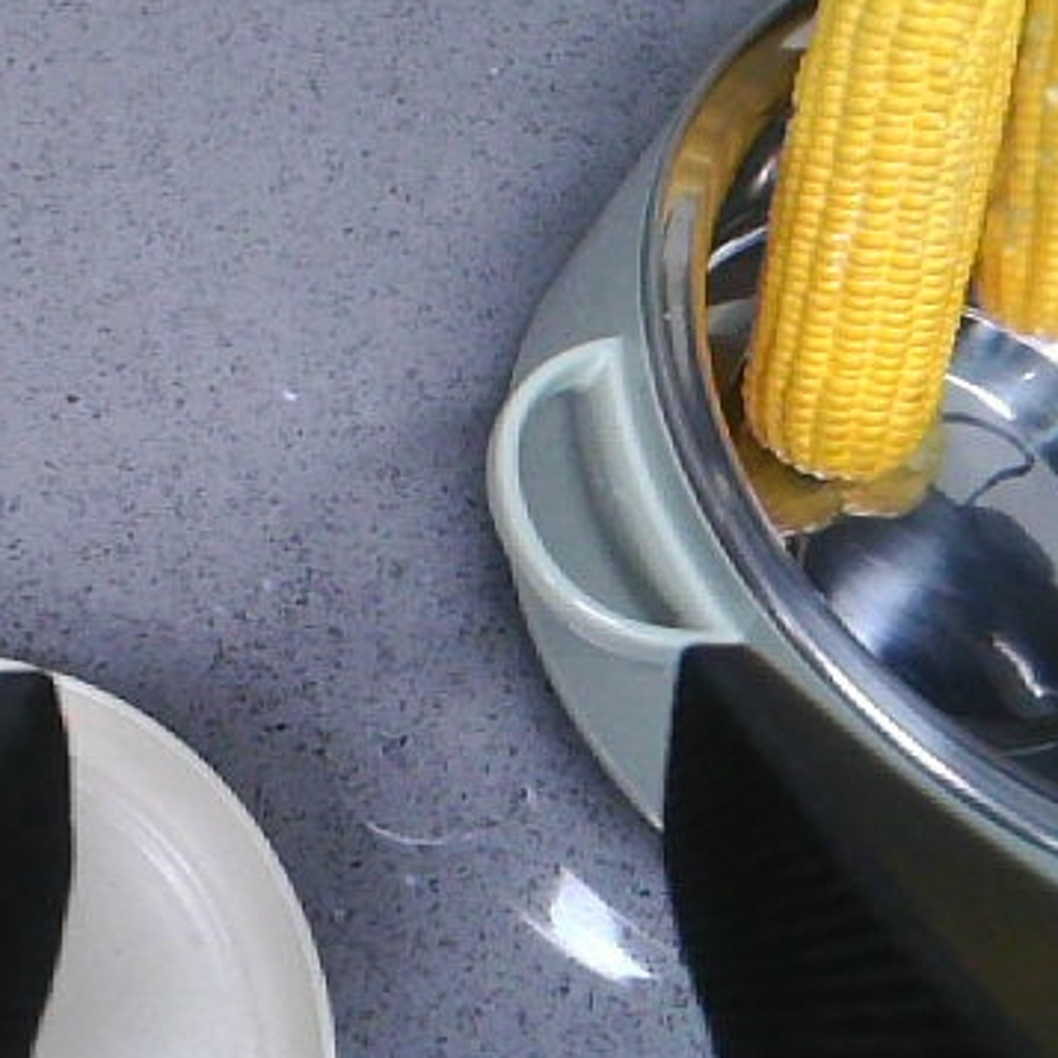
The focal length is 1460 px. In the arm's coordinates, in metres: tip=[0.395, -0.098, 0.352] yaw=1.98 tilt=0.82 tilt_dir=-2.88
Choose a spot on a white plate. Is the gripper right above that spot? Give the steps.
White plate: pixel (185, 1041)
Where the gripper would land: (176, 955)
Gap right in the picture ≈ 0.003 m
Gap up in the picture ≈ -0.018 m
Picture right, in the arm's axes = (cos(yaw), sin(yaw)) = (cos(1.98), sin(1.98)) = (-0.398, 0.917)
Picture up, in the arm's axes = (-sin(yaw), cos(yaw)) = (-0.917, -0.398)
Move = gap right × picture right + gap up × picture up = 0.003 × (-0.398, 0.917) + (-0.018) × (-0.917, -0.398) = (0.015, 0.010) m
Target = tip + move = (0.395, -0.098) + (0.015, 0.010) = (0.410, -0.088) m
Length of the move = √(0.015² + 0.010²) = 0.018 m
Lined up (within 0.02 m)? 0.018 < 0.02, so yes
